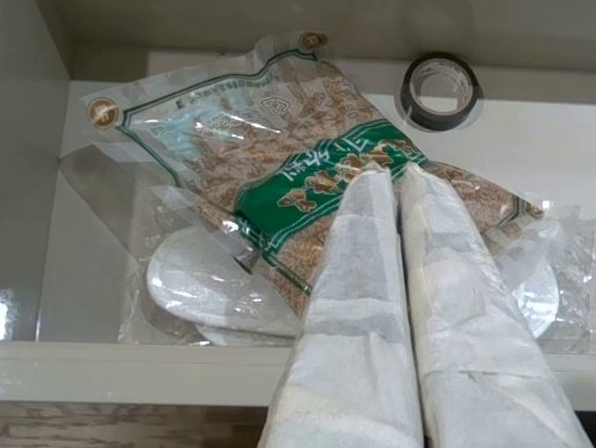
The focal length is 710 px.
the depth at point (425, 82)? Roughly 60.5 centimetres.
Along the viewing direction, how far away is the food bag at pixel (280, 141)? The camera is 53.8 centimetres from the food bag at pixel (280, 141).
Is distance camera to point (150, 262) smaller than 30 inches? yes
